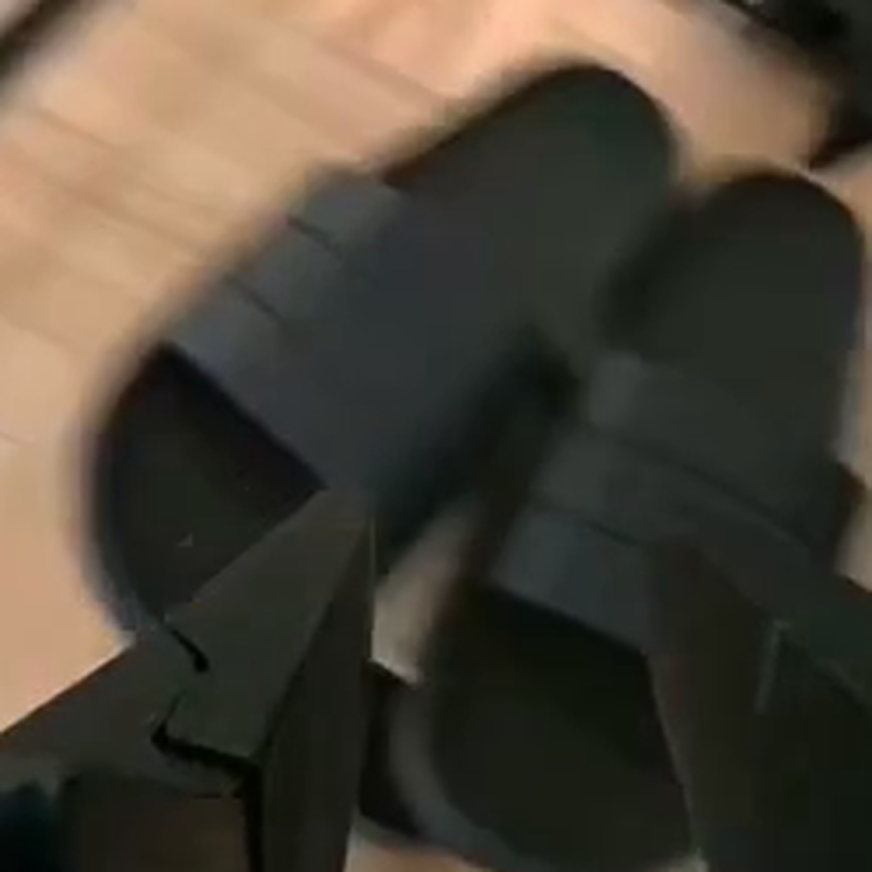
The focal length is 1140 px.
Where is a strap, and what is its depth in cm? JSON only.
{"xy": [358, 330], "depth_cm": 30.2}
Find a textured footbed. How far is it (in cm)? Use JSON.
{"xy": [537, 786], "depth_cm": 28.5}
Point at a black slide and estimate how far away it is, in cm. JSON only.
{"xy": [691, 443], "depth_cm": 29.6}
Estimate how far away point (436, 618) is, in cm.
30.3
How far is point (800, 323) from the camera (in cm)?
37.1
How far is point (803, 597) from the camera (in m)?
0.081
